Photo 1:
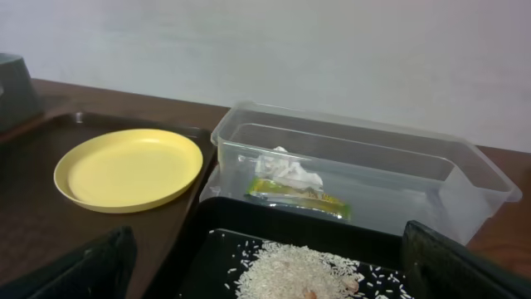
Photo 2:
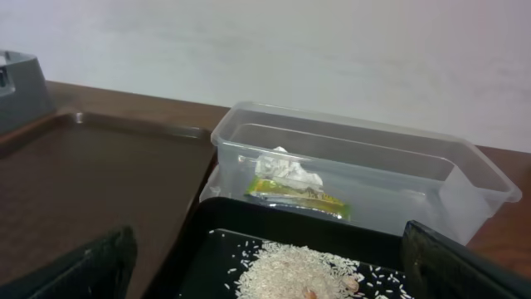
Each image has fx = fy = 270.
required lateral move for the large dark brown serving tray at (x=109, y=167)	Left.
